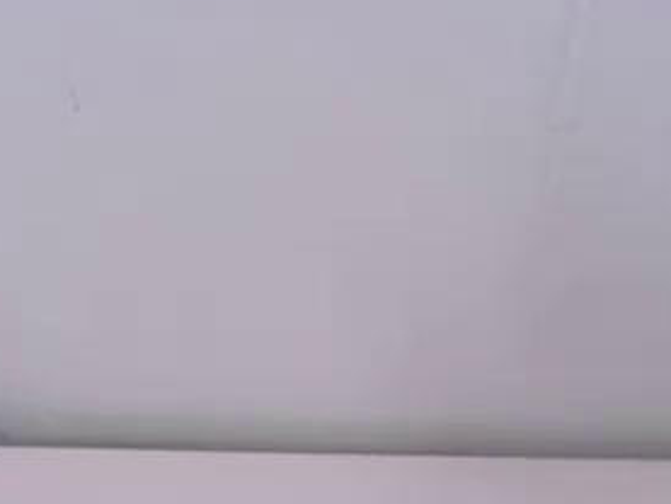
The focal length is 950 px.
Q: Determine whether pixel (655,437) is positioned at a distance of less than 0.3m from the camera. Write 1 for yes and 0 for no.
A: 0
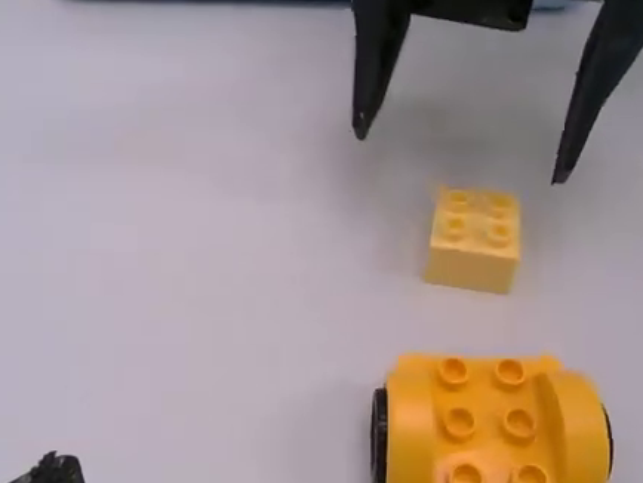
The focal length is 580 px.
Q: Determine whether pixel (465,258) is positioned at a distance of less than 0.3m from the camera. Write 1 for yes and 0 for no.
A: 1
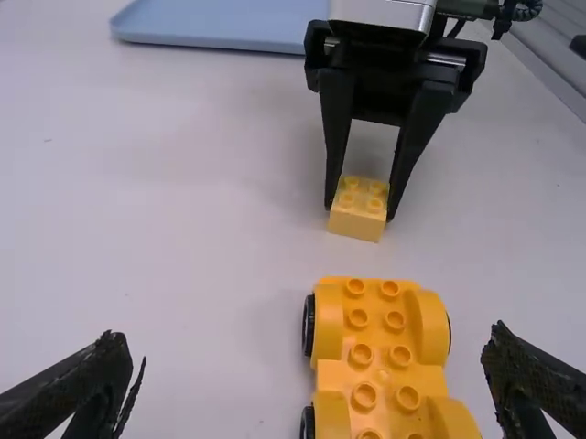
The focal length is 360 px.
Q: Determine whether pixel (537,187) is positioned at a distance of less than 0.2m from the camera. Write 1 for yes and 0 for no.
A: 0
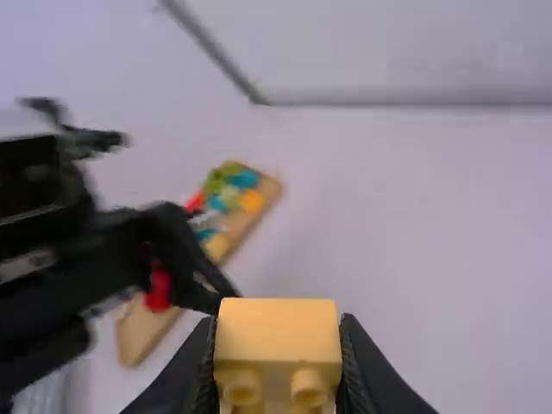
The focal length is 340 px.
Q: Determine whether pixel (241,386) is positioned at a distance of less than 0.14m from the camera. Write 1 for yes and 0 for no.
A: 1
